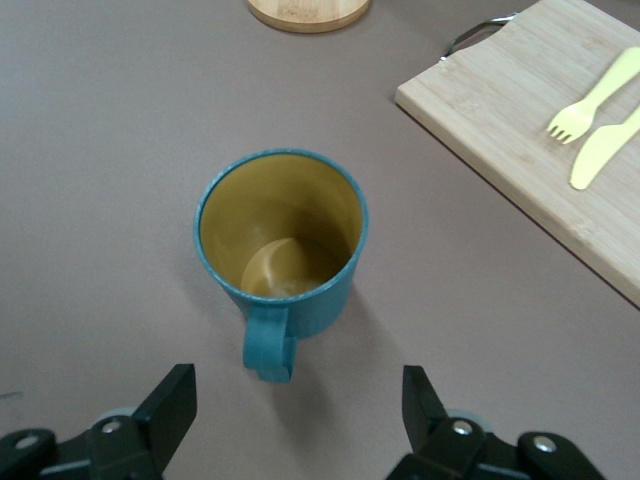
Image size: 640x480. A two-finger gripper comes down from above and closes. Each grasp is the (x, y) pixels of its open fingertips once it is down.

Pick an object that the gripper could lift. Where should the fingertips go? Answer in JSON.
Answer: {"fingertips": [[219, 319], [380, 250]]}

